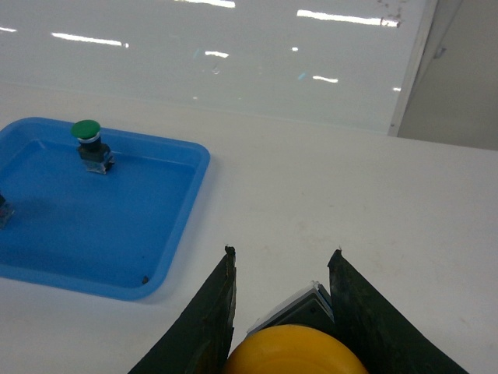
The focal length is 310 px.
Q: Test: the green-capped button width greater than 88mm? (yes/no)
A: No.
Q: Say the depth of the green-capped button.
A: 423mm.
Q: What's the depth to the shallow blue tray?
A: 401mm.
